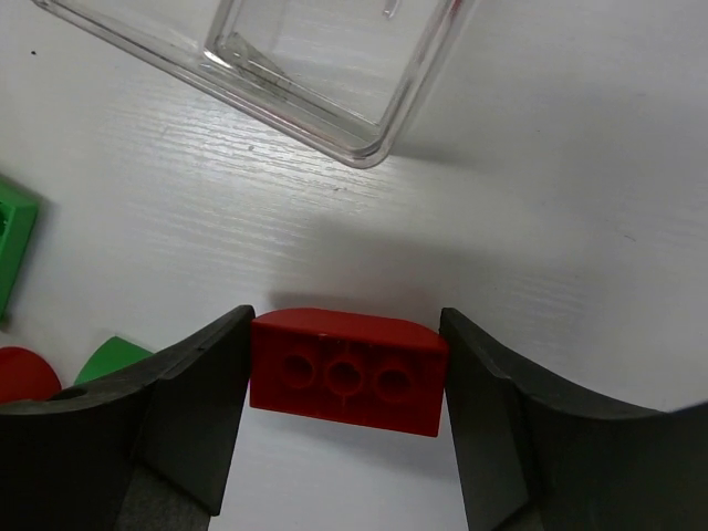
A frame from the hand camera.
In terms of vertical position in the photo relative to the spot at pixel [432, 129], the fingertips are further down.
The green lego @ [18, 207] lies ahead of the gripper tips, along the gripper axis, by 3.1 centimetres.
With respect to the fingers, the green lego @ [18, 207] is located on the left.
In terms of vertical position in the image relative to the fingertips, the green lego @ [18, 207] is further up.
